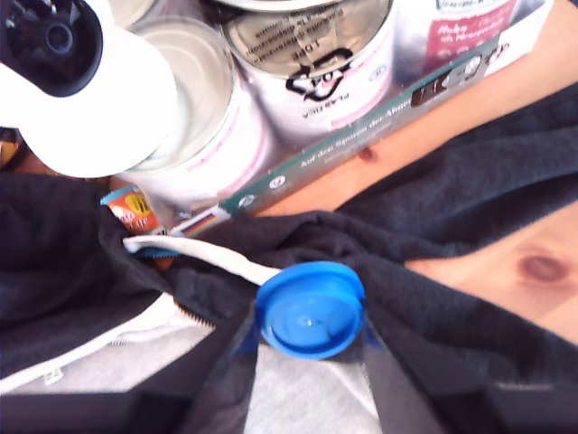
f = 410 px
Between the spot at (565, 67) and the capsule located at (310, 308), the one that comes first in depth is the capsule located at (310, 308).
The spot at (46, 359) lies at roughly 29 centimeters from the camera.
Between the spot at (30, 127) and the spot at (33, 193), the one lying at greater depth is the spot at (33, 193).
The depth of the spot at (292, 131) is 27 centimeters.
